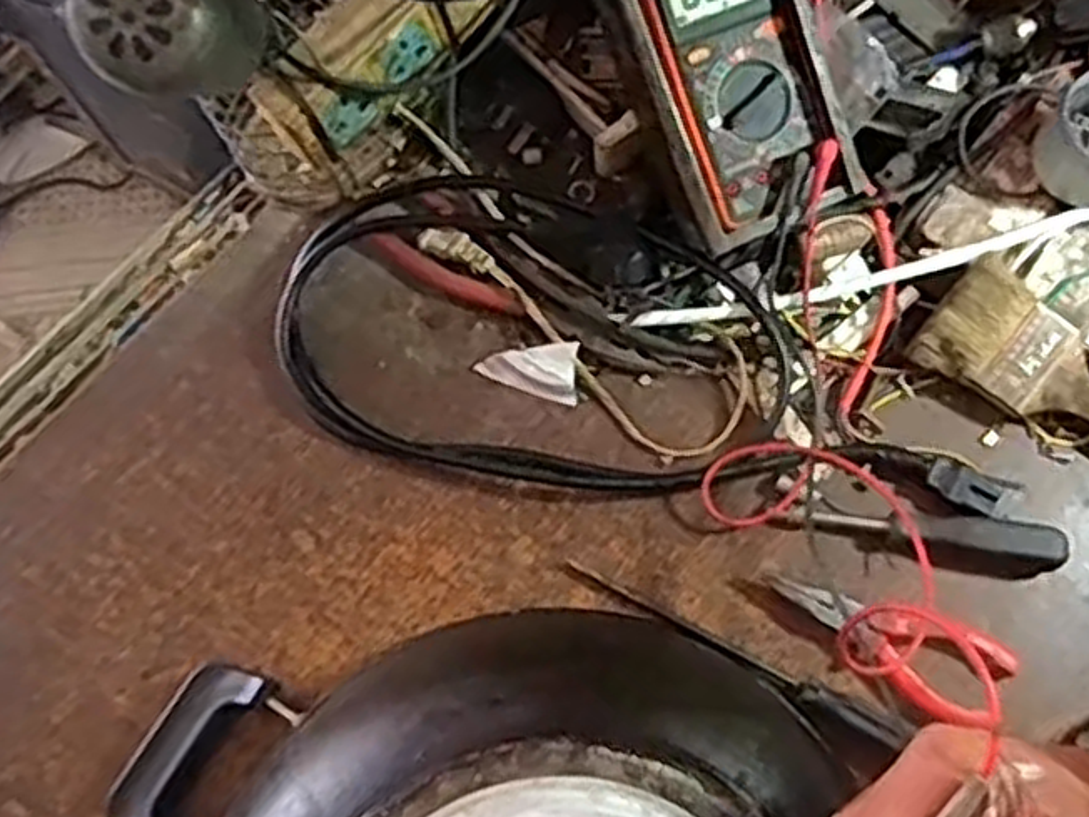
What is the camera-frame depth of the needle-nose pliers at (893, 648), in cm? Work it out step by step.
Edge pixels: (767, 580), (1001, 699)
Physical size parallel to the image plane ≈ 14.6 cm
Size in pixels = √((1001 - 767)² + (699 - 580)²) = 263 px
Focal length ≈ 1080 px
Depth = focal length × physical size / size in pixels = 1080 × 14.6 / 263 = 60.0 cm
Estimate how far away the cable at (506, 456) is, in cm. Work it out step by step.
Edge pixels: (336, 211), (739, 289)
Physical size parallel to the image plane ≈ 23.7 cm
Size in pixels = √((739 - 336)² + (289 - 211)²) = 410 px
Depth = focal length × physical size / size in pixels = 1080 × 23.7 / 410 = 62.4 cm
